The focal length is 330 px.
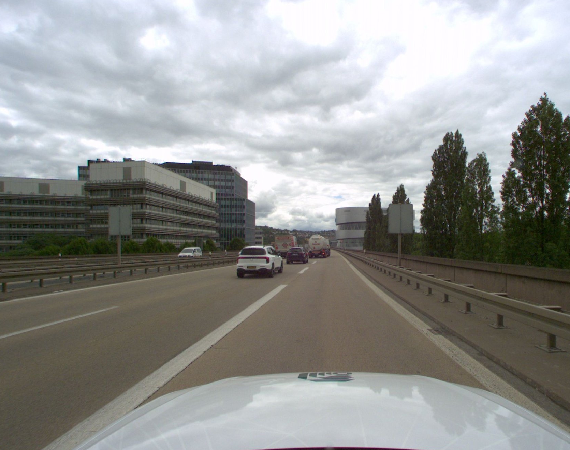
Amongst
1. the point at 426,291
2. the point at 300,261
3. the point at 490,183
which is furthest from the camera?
the point at 490,183

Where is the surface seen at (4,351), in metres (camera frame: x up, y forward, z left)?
(-1.84, 5.21, 4.05)

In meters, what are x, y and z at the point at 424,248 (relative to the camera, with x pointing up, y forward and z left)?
(-3.10, 42.61, -18.95)

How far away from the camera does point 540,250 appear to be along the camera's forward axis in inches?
826

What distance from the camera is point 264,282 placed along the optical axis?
49.1 ft

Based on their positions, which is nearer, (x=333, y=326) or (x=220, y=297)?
(x=333, y=326)

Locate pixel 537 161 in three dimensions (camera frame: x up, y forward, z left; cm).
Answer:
(451, 2193, -1793)

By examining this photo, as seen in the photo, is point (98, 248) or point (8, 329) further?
point (98, 248)

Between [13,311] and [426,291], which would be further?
[426,291]

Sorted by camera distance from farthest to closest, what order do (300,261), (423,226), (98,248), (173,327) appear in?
(98,248) → (423,226) → (300,261) → (173,327)

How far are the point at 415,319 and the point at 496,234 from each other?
3265 cm

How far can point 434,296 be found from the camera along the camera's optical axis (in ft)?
29.5

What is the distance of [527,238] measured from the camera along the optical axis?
21804mm

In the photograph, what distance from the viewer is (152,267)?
1973 cm

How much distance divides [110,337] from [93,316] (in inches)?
90.0

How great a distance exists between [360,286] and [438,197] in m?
36.3

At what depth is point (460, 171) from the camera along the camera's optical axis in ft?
136

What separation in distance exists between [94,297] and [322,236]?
37.8 meters

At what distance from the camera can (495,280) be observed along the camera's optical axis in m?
7.44

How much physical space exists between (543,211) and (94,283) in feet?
94.0

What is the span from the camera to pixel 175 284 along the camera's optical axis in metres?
14.4

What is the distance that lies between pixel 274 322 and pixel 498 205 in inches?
1337

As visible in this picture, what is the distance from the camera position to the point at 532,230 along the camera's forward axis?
22056 millimetres
